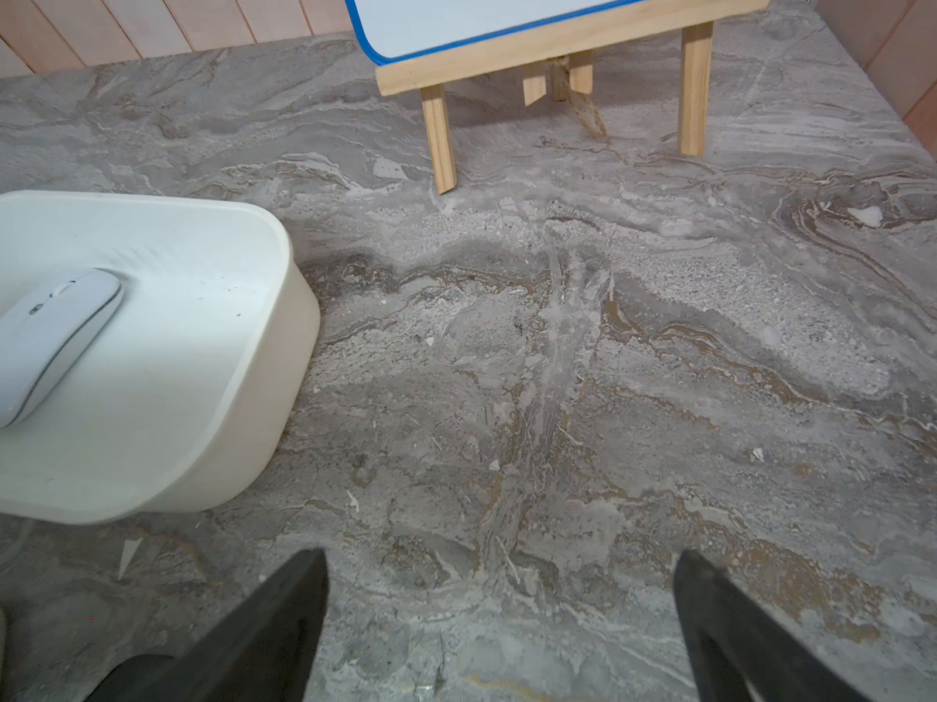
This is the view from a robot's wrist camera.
- the white mouse camera range: 0.263 m
- the white mouse horizontal side vs hand: left
